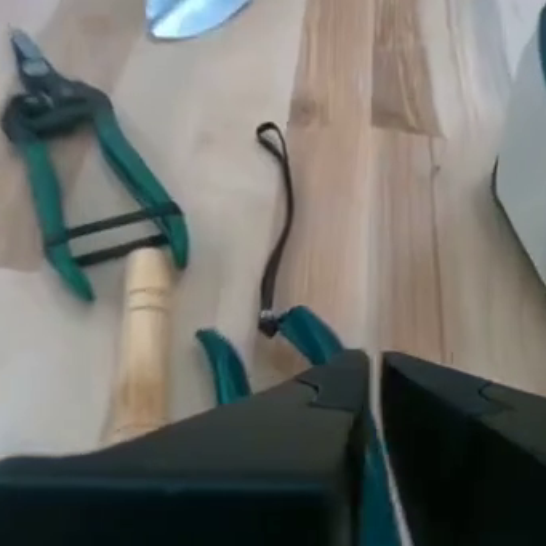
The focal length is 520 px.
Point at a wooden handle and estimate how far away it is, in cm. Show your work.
Location: (138, 401)
Endpoints: (120, 345), (167, 351)
Size in pixels = √((167 - 120)² + (351 - 345)²) = 47 px
Actual size ≈ 1.7 cm
Distance = focal length · actual size / size in pixels = 520 · 1.7 / 47 = 18.8 cm
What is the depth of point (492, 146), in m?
0.28
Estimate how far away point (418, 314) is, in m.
0.22
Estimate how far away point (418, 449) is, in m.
0.07
